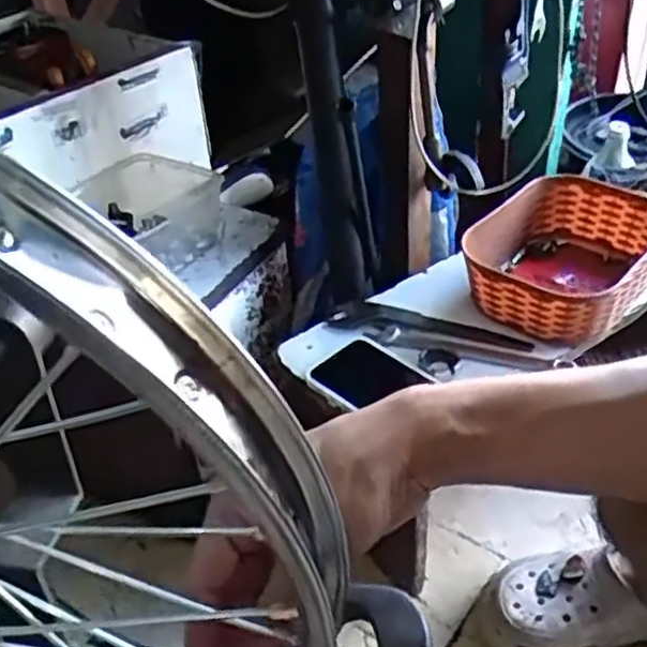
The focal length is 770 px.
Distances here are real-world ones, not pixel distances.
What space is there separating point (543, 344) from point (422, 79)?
0.890ft

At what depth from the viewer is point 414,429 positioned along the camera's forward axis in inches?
12.96

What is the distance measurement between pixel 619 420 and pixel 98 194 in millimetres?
615

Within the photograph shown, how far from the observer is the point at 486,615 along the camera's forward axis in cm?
73.3

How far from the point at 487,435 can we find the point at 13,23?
81.4cm

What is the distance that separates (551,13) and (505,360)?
1.276 ft

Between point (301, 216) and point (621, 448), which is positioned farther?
point (301, 216)

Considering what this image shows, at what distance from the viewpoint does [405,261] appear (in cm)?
83.6

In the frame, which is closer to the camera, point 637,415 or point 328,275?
point 637,415

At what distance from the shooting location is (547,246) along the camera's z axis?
0.845m

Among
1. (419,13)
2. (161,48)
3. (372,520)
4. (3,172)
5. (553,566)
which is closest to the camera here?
(3,172)

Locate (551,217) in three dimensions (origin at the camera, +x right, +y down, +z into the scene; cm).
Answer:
(25.5, -11.8, 85.9)

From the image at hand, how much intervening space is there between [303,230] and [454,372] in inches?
10.51

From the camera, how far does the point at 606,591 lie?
714 millimetres

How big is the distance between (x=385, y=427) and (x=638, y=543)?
15.5 centimetres

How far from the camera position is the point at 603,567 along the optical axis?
72.8 centimetres

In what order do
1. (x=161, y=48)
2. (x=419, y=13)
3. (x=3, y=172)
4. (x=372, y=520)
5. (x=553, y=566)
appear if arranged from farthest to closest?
(x=161, y=48), (x=553, y=566), (x=419, y=13), (x=372, y=520), (x=3, y=172)

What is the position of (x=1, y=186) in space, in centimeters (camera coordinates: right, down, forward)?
(-8.7, -3.7, 21.3)

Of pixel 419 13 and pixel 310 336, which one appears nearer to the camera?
pixel 419 13

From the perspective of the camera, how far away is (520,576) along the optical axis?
75.8cm

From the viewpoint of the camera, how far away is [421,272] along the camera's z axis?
0.835 metres

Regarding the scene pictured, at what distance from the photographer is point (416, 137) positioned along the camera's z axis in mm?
742

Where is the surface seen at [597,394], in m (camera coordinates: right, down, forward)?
(0.119, 0.031, 0.332)
